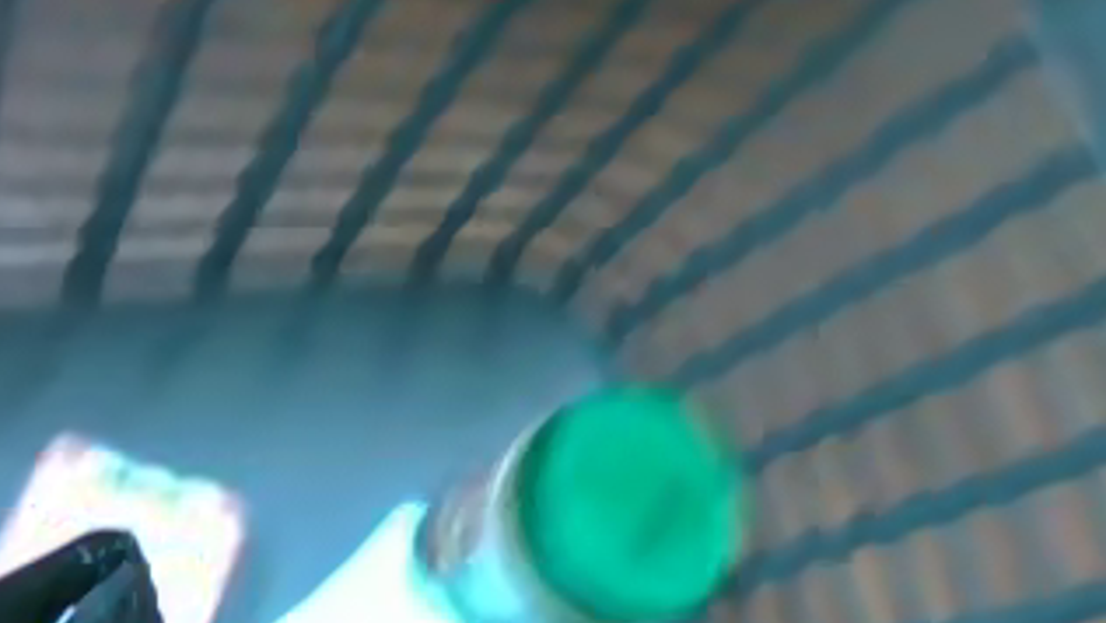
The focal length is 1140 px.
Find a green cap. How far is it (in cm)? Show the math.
Position in the image: (631, 523)
Endpoints: (628, 386), (628, 621)
Size in pixels = 621 - 386 = 235 px
Actual size ≈ 6.4 cm
Distance from the camera = focal length * actual size / size in pixels = 1140 * 6.4 / 235 = 31.0 cm
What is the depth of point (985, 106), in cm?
31.7
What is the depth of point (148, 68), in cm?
25.3
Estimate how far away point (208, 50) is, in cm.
25.5
